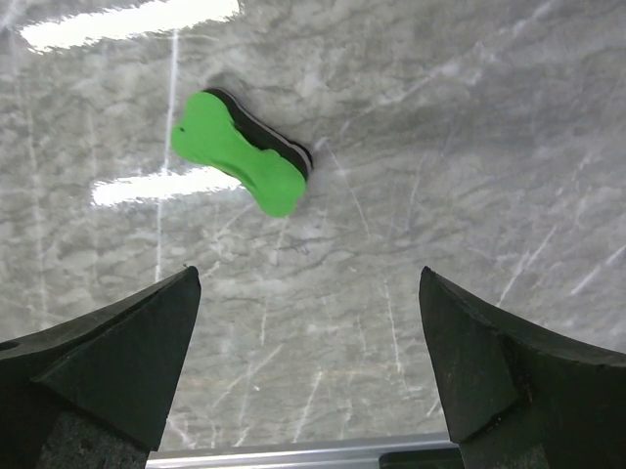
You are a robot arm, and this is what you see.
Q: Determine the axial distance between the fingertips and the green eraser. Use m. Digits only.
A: 0.077
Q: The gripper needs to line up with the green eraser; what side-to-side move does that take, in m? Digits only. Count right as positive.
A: -0.046
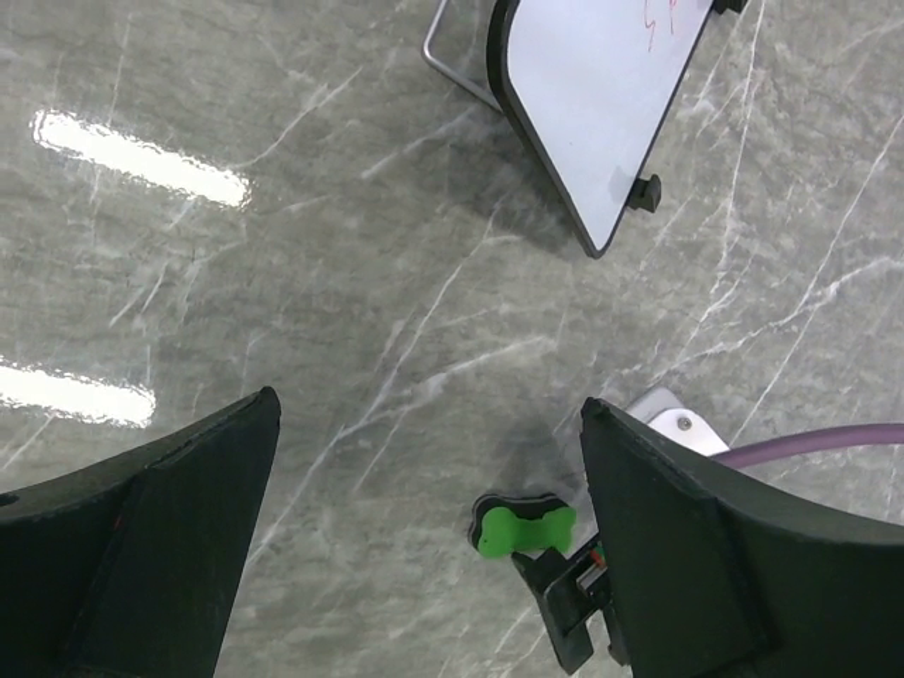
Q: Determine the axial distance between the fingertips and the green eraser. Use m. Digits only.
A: 0.057
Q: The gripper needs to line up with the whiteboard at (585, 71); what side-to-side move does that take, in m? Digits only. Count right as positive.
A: +0.060
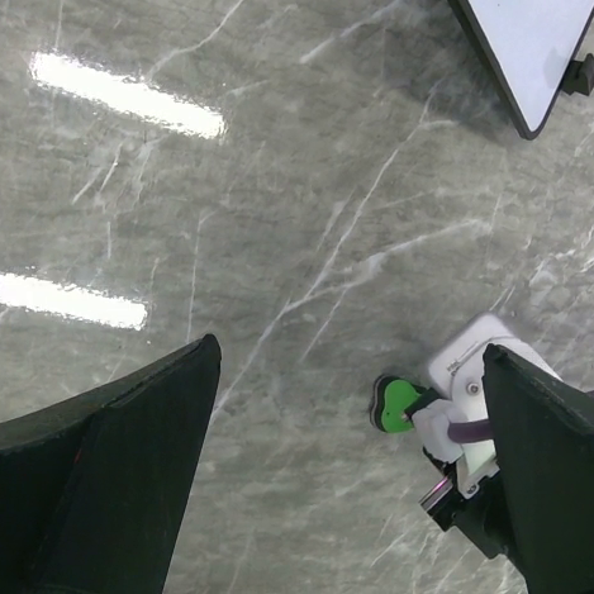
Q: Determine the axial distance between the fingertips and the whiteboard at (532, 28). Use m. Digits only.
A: 0.187
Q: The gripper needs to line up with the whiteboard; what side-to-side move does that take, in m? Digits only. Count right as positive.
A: +0.088
